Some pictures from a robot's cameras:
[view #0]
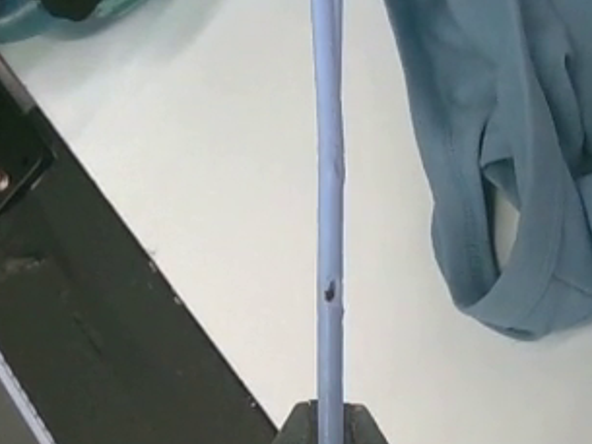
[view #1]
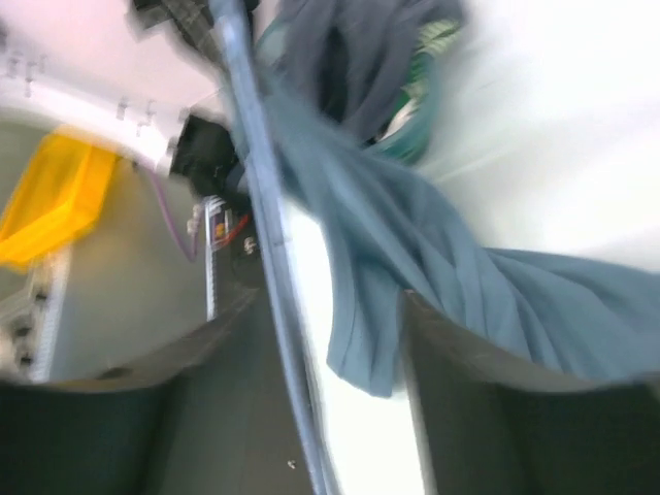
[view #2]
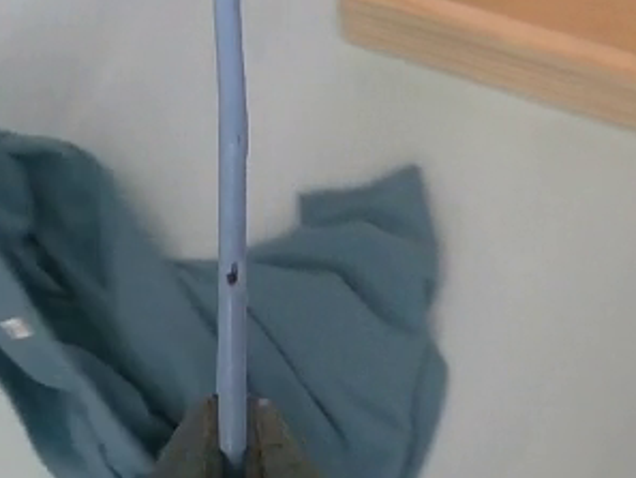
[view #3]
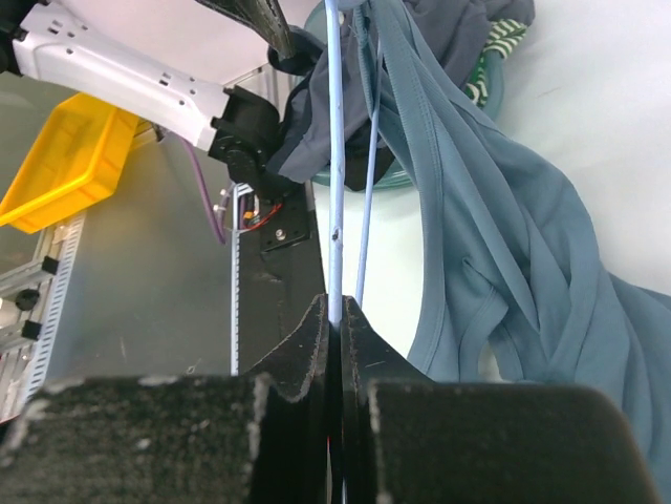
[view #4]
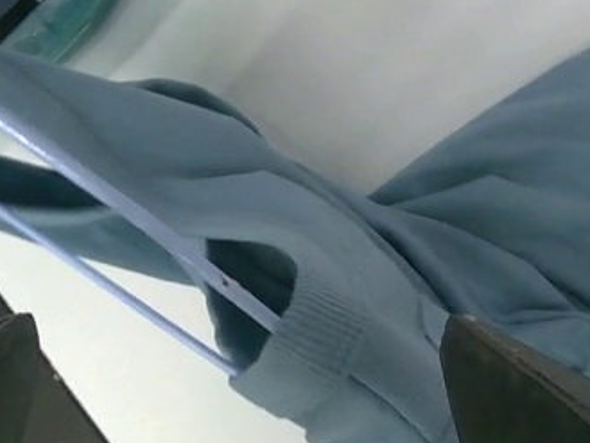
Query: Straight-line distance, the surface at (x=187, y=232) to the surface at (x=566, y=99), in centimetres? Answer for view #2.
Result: 23.6
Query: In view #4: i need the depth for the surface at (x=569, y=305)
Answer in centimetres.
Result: 35.0
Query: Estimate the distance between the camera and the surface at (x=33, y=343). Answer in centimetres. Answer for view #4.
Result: 14.3
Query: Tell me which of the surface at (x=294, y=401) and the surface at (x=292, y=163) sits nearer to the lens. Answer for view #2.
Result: surface at (x=294, y=401)
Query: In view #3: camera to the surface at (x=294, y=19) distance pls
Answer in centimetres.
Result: 67.7
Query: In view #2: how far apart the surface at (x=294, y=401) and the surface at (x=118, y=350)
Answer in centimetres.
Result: 10.0
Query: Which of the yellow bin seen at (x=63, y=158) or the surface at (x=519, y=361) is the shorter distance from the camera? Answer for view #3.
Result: surface at (x=519, y=361)
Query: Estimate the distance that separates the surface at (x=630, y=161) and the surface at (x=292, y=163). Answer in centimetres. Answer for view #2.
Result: 19.6
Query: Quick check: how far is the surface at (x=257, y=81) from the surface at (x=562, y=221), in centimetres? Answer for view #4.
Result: 19.3
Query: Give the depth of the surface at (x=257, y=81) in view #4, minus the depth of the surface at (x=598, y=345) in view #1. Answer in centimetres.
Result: 13.1
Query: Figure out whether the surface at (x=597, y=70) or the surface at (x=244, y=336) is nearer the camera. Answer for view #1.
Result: surface at (x=244, y=336)
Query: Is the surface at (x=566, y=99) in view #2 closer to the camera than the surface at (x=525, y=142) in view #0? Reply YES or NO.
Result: NO.
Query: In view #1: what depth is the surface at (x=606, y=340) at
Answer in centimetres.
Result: 30.2
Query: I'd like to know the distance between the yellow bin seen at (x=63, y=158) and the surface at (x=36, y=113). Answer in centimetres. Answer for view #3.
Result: 12.9
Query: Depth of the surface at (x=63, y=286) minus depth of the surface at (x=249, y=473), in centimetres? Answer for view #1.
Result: 32.8
